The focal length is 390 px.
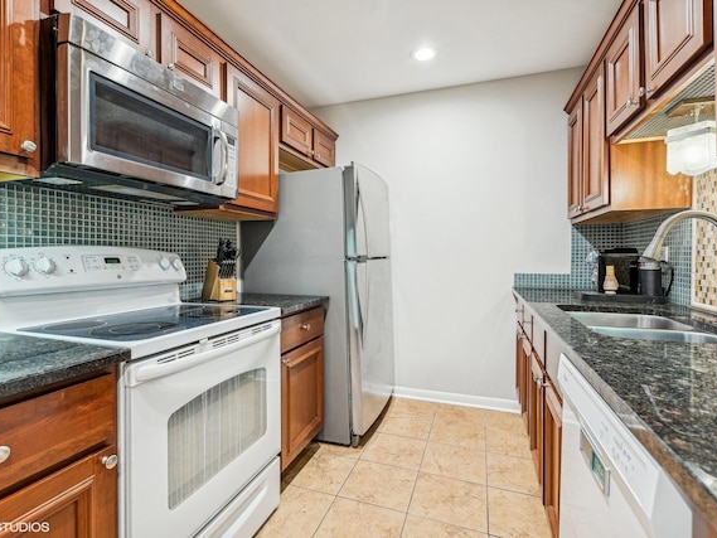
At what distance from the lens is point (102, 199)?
163 cm

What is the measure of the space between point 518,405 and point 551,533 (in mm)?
1270

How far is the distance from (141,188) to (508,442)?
7.71 feet

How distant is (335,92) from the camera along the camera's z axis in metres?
2.92

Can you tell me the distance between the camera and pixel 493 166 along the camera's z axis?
111 inches

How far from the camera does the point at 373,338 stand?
250 centimetres

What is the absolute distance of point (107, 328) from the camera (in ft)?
4.22

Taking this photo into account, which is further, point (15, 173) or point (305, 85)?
point (305, 85)

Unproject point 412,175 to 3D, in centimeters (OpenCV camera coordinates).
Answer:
(41, -72, 298)

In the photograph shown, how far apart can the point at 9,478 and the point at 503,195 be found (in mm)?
2834

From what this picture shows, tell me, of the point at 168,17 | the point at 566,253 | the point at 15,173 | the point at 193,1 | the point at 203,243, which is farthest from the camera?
the point at 566,253

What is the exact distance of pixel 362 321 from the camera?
2.28 metres

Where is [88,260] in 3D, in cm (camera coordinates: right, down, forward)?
(-105, -3, 147)

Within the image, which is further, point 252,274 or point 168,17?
point 252,274

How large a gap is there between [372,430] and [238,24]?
250 cm

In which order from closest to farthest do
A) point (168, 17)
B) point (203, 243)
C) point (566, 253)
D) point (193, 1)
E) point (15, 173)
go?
point (15, 173), point (168, 17), point (193, 1), point (203, 243), point (566, 253)

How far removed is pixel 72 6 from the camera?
117 centimetres

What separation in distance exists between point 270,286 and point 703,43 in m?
2.10

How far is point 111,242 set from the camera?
1656 mm

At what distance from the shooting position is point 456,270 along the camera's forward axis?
290 centimetres

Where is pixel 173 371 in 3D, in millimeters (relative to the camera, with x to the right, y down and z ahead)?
(-538, 296, 1110)

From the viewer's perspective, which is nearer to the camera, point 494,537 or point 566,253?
point 494,537

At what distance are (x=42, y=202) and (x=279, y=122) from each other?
1321 millimetres
